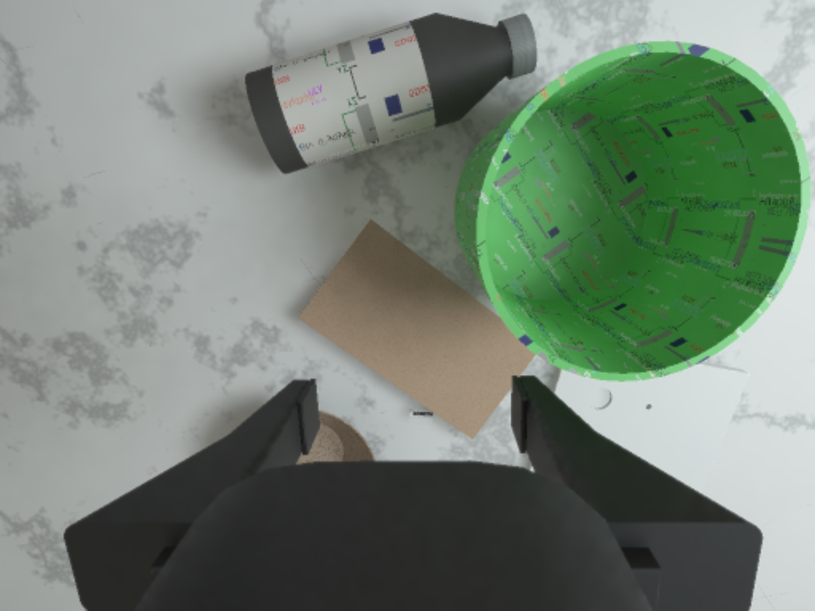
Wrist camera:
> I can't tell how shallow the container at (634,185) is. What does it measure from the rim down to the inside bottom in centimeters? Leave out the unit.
11.5
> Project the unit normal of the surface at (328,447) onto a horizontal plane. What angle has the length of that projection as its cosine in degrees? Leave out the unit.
90
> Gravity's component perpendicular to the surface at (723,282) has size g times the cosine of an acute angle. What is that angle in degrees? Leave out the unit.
88
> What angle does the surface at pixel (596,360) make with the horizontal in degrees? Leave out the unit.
88
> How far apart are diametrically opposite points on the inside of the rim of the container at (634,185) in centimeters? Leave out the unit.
13.2
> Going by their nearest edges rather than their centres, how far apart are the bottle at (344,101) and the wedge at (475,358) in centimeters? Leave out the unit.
4.6
